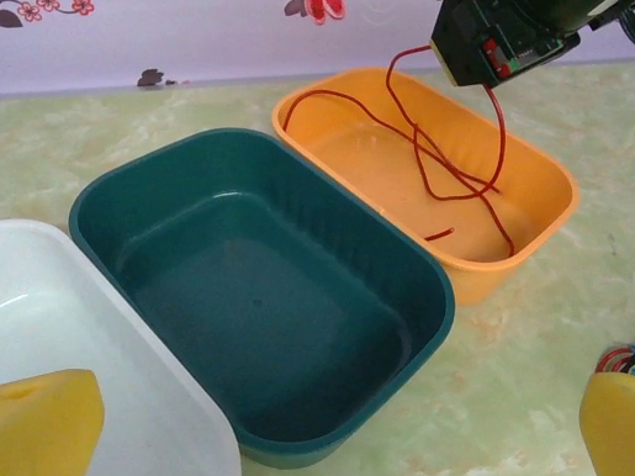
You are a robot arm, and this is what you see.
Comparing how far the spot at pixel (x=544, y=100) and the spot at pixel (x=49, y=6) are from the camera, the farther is the spot at pixel (x=544, y=100).
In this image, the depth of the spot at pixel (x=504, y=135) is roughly 40.7 cm.
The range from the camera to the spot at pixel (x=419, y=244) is 31.9 cm.
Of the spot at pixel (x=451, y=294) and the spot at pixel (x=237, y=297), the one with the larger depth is the spot at pixel (x=237, y=297).
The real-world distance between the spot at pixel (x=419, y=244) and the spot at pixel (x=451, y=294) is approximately 4.1 cm.
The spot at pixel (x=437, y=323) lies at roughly 29.5 cm from the camera.
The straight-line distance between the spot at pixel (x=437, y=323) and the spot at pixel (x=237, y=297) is 14.5 cm.
